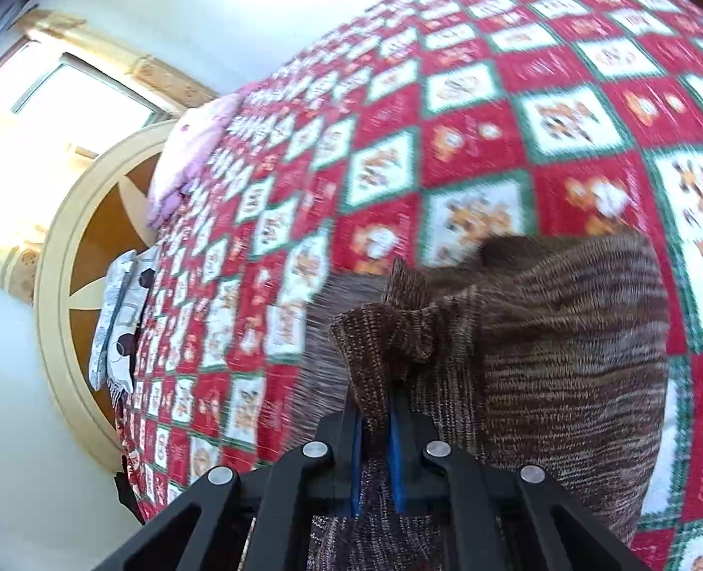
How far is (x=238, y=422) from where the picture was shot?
324mm

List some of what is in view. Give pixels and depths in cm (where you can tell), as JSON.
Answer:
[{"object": "round cream headboard", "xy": [62, 244]}, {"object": "pink pillow", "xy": [193, 149], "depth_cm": 101.5}, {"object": "grey patterned cloth", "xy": [568, 364], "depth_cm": 9.7}]

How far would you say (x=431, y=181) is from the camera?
0.840 ft

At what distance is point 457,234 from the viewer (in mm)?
223

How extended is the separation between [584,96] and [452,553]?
326mm

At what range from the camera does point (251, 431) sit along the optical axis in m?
0.303

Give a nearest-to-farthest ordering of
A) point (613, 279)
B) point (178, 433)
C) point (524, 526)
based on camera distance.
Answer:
point (524, 526) < point (613, 279) < point (178, 433)

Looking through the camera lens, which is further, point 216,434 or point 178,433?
point 178,433

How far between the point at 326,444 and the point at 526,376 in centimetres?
8.4

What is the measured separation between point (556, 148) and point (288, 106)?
63.6 cm

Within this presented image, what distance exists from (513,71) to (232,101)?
1301 mm

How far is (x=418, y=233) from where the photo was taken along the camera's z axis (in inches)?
9.69

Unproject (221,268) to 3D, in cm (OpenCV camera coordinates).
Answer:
(-22.6, -3.2, 50.5)

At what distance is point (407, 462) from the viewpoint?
6.9cm

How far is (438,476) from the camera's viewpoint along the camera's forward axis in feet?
0.206

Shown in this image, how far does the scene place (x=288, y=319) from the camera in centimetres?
32.2

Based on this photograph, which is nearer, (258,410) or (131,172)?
(258,410)

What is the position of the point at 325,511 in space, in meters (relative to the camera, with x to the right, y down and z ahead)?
(-0.007, 0.053, 0.058)
